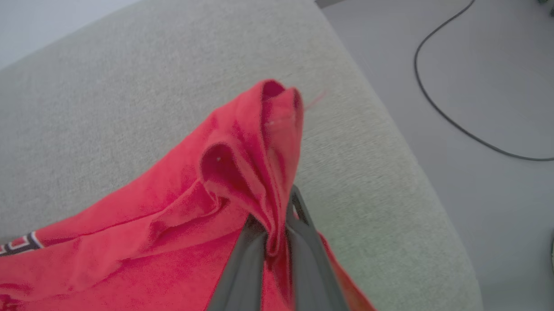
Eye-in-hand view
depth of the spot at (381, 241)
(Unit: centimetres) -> 18.2
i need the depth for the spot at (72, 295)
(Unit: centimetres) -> 19.3
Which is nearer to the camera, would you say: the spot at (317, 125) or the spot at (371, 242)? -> spot at (371, 242)
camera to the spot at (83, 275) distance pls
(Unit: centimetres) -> 18.8
